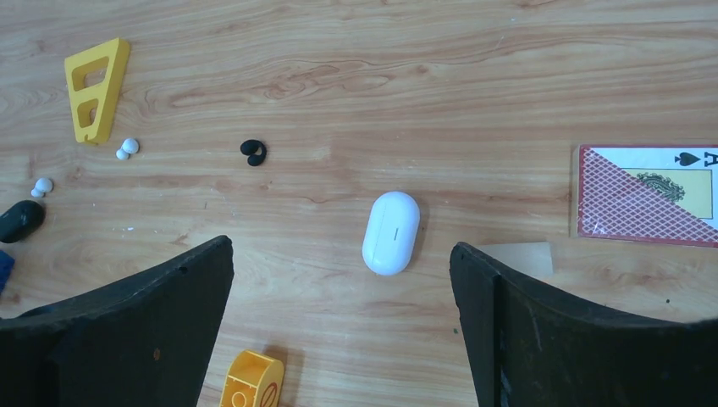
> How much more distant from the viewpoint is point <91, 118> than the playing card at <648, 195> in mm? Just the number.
222
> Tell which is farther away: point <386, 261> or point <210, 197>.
point <210, 197>
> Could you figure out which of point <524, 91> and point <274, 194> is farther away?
point <274, 194>
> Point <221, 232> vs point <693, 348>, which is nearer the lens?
point <693, 348>
